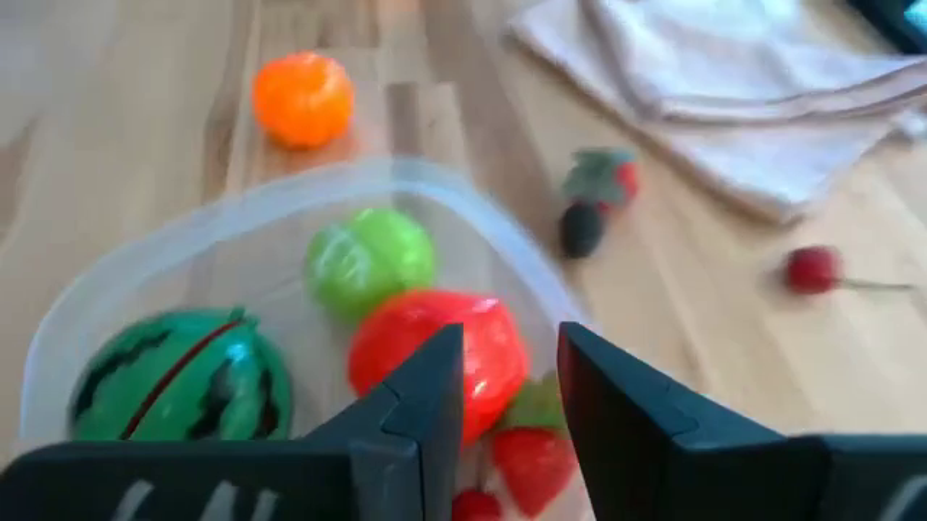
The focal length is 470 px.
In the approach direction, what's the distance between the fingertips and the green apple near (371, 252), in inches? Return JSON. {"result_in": 3}
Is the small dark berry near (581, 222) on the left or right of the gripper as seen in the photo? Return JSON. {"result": "right"}
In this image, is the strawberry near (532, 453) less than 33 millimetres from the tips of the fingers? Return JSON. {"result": false}
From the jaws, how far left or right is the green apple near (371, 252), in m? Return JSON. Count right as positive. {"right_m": -0.05}
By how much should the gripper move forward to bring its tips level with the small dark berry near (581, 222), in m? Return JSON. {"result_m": 0.12}
